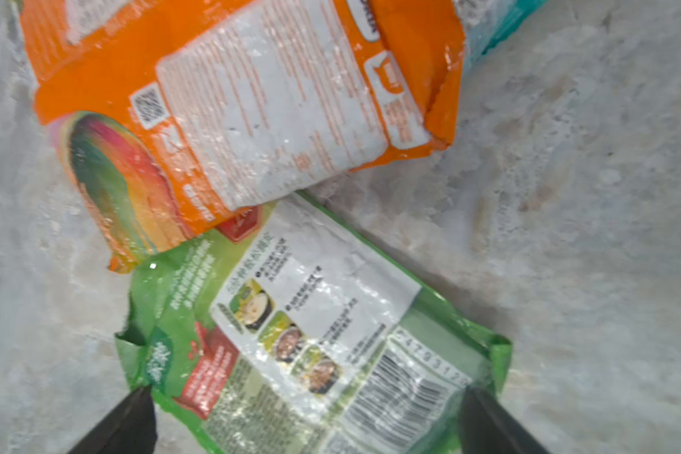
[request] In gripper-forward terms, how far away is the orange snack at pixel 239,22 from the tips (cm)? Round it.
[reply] Approx. 6 cm.
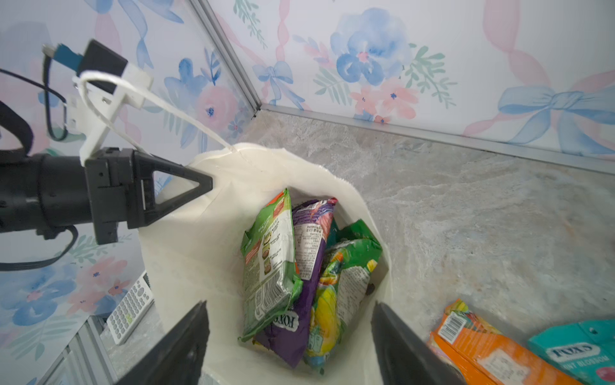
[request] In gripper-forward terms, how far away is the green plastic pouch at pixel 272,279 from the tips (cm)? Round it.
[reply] Approx. 10 cm.
